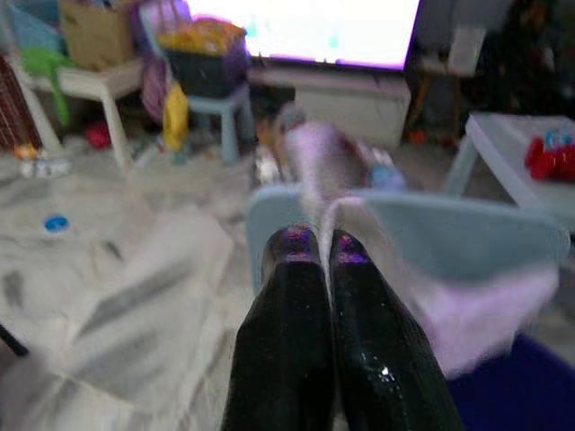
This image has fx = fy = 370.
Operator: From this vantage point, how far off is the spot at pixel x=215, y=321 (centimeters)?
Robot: Roughly 100.0 centimeters from the viewpoint.
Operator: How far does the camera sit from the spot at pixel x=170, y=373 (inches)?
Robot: The spot at pixel x=170, y=373 sits about 34.8 inches away.
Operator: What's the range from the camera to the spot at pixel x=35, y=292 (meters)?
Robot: I'd say 1.056 meters.
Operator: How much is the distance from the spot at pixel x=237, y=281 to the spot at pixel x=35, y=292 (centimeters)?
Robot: Somewhere around 57.7 centimeters.
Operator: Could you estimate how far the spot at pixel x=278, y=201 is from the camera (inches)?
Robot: About 15.8 inches.
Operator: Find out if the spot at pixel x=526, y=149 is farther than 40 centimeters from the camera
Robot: Yes.
